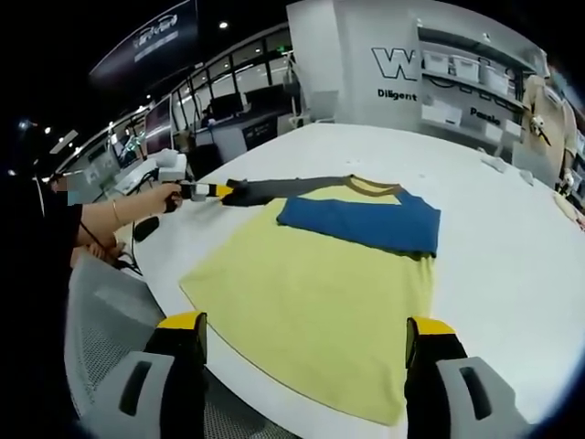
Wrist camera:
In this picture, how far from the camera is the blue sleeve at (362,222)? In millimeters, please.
334 mm
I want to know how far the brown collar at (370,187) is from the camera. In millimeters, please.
420 mm
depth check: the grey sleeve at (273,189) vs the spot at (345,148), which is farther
the spot at (345,148)
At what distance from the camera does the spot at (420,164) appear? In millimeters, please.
516 mm
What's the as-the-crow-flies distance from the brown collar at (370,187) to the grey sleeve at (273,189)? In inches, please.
9.2 in
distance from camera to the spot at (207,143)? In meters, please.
2.249 m
